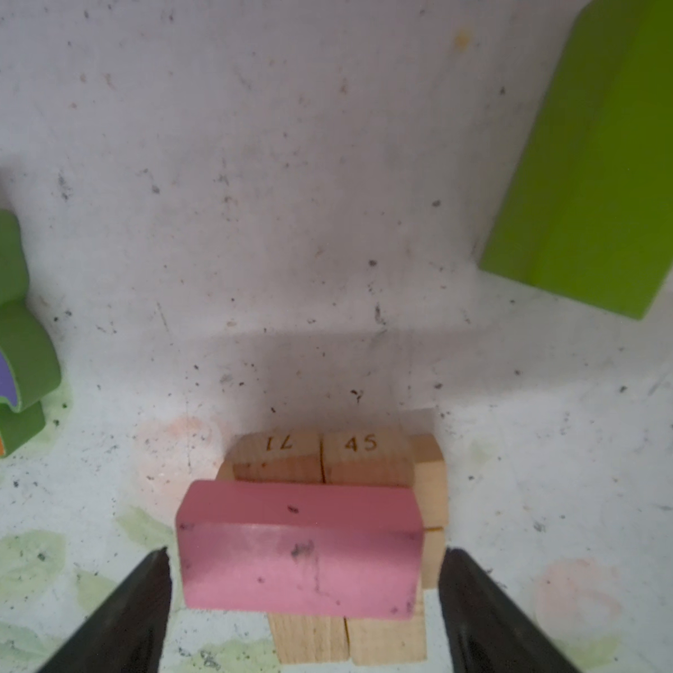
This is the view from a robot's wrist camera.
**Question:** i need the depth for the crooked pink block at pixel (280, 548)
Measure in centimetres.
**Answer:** 9.1 cm.

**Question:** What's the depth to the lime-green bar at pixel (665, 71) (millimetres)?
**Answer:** 71 mm.

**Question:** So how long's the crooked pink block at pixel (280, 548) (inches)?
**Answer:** 2.3 in.

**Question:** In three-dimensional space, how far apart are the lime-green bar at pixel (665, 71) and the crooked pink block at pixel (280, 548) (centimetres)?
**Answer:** 12.1 cm.

